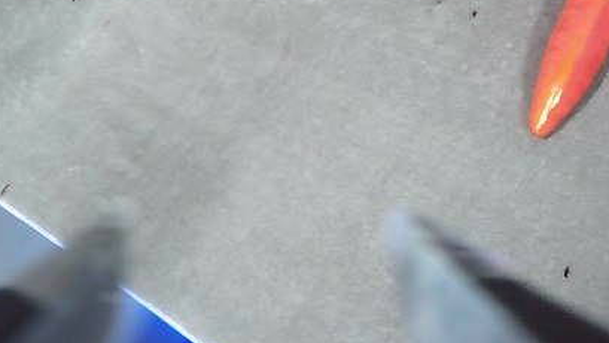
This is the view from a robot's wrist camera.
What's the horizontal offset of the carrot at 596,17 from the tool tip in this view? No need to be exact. right 18 centimetres
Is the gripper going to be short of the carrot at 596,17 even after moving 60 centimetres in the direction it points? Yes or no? no
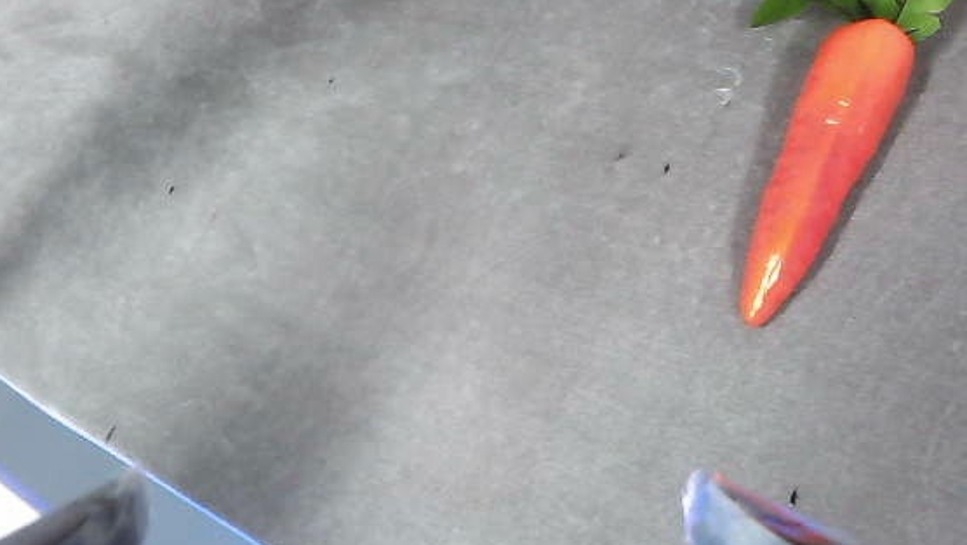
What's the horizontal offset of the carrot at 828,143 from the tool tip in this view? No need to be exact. right 17 centimetres
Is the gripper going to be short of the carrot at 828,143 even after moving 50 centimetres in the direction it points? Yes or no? no
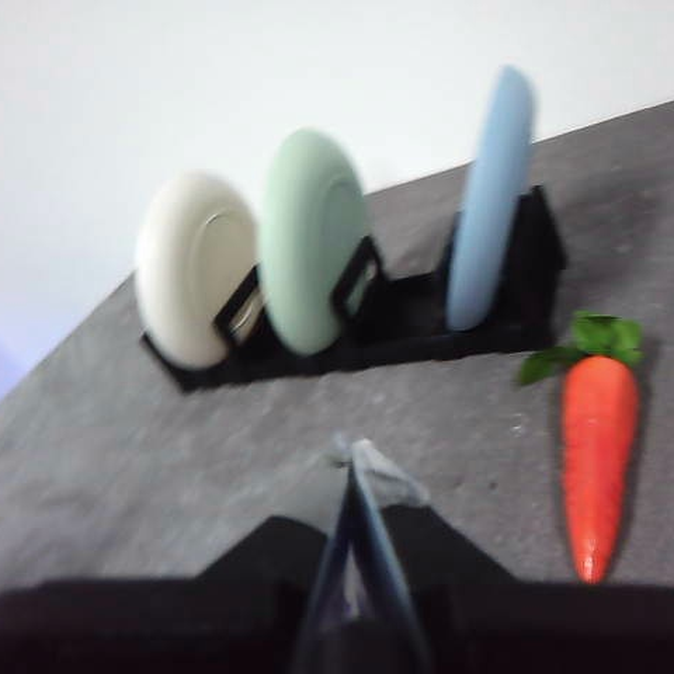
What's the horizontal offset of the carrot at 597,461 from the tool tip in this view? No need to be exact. right 13 centimetres
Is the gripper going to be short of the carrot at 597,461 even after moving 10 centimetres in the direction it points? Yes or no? yes
